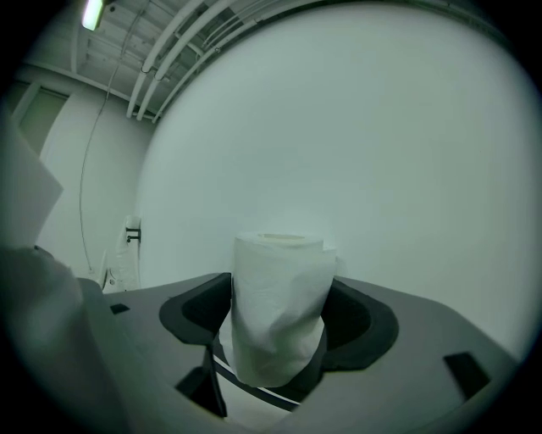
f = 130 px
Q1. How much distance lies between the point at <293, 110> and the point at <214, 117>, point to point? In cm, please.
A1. 27.1 cm

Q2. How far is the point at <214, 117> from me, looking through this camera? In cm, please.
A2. 31.6 cm

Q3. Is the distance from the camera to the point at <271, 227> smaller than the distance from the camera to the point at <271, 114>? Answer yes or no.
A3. yes

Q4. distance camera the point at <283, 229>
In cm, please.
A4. 17.1 cm

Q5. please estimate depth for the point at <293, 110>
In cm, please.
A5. 18.9 cm

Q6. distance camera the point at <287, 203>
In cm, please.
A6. 17.4 cm

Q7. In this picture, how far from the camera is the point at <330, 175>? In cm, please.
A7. 15.0 cm

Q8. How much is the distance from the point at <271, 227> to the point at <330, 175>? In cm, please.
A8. 10.5 cm

